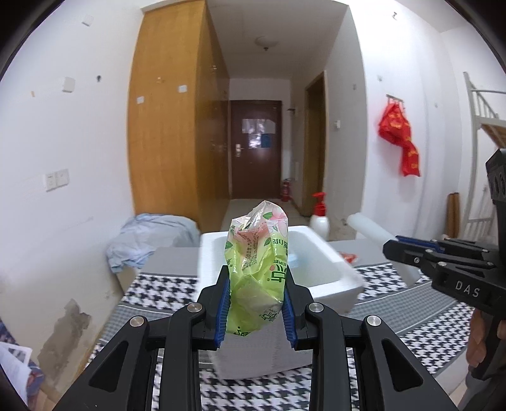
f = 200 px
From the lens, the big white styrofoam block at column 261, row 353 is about 0.185 meters away.
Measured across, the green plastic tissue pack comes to 0.033 meters.
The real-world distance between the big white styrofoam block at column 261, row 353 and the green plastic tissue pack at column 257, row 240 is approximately 0.156 meters.
